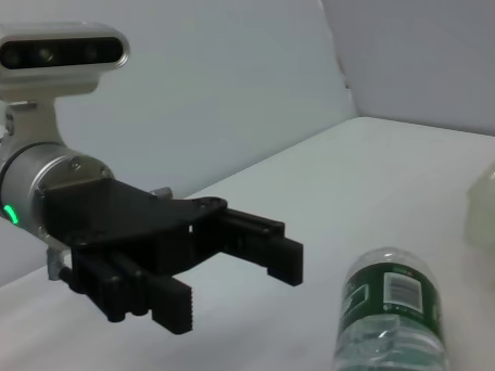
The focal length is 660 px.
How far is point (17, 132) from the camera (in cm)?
38.1
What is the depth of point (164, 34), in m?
0.837
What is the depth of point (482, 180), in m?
0.474
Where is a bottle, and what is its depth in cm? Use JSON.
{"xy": [390, 357], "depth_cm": 33.0}
